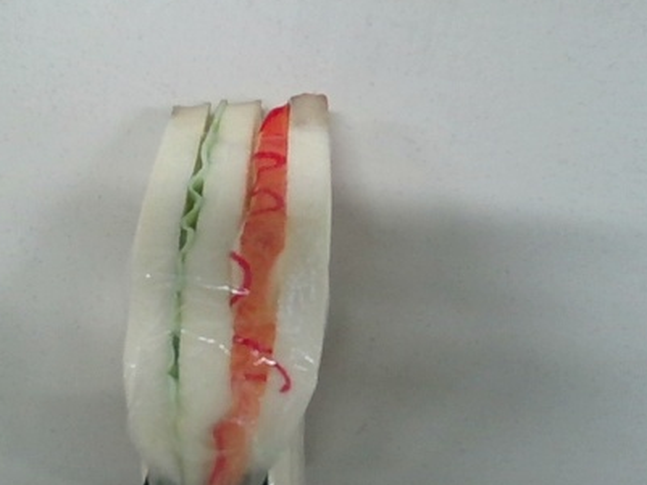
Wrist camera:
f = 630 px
the spot at pixel (241, 86) camera depth - 20.1 centimeters
depth reading for the tray at (549, 197) - 21.8 centimeters
depth offset the spot at pixel (488, 352) relative to the sandwich at (226, 311) - 9.8 centimeters
range to the spot at pixel (438, 66) - 20.5 centimeters
true distance the sandwich at (226, 311) to the spot at pixel (134, 13) - 11.3 centimeters
distance from the tray at (549, 197) to the spot at pixel (378, 15) - 8.3 centimeters
camera depth of the spot at pixel (134, 13) - 19.3 centimeters
